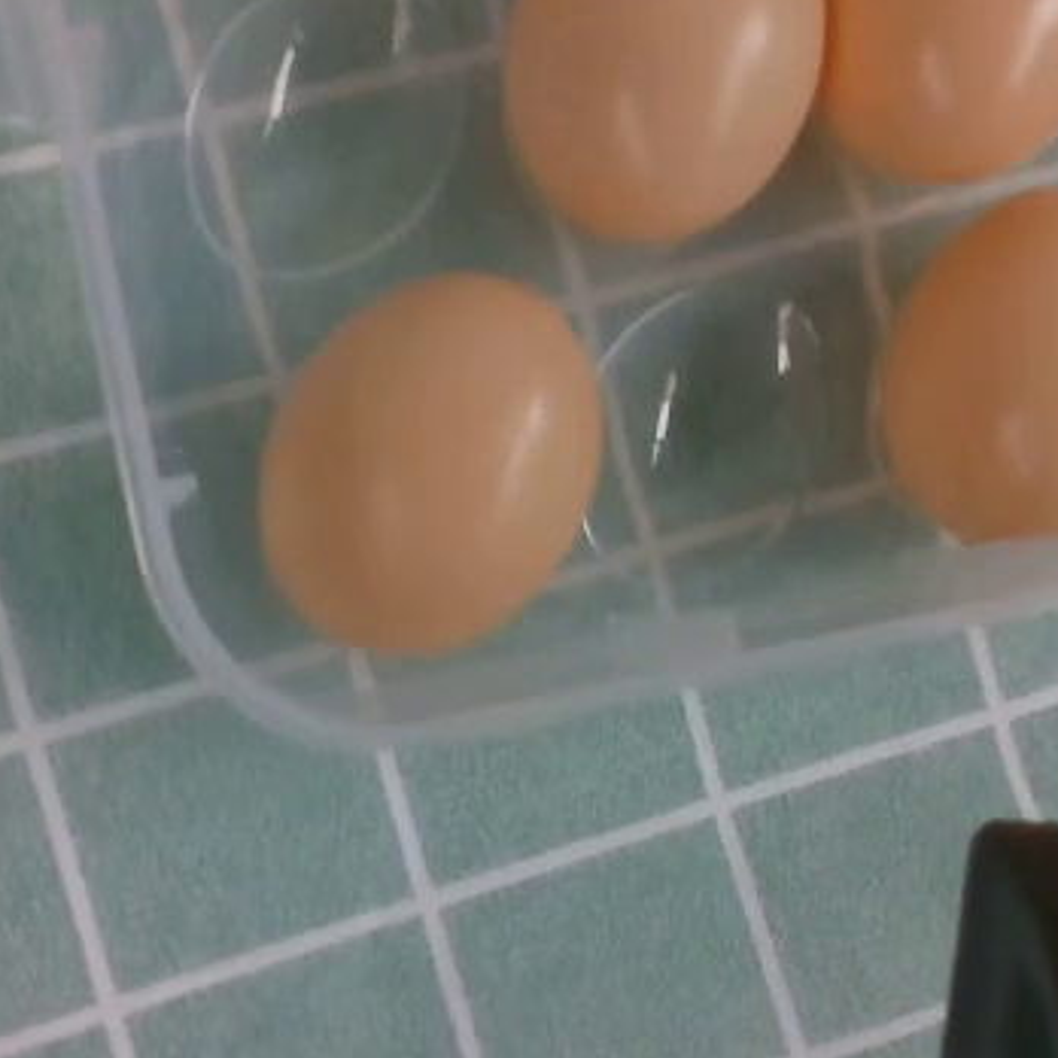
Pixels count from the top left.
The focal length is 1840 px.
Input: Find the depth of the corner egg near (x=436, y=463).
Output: 238 mm
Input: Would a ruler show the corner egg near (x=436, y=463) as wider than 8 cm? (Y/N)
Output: N
